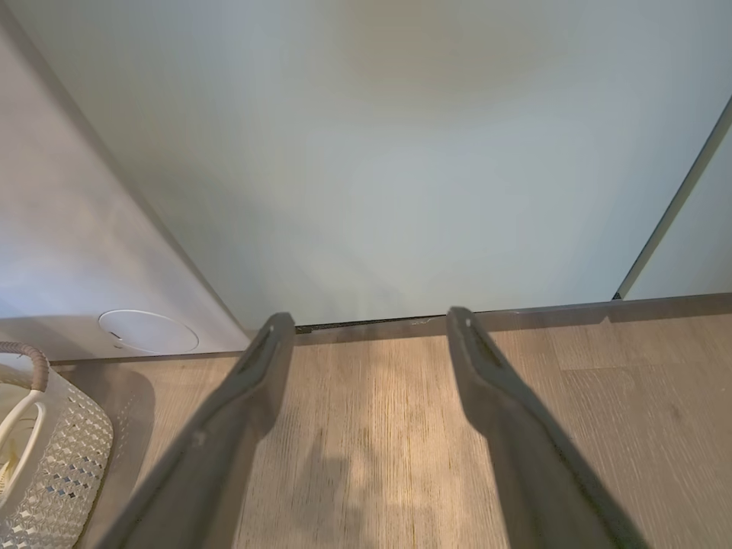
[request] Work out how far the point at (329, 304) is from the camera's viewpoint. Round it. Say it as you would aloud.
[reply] forty centimetres
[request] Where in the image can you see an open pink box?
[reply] no open pink box visible
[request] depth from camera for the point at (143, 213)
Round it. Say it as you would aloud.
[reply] thirty centimetres
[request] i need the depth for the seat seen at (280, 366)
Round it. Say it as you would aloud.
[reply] no seat in this image
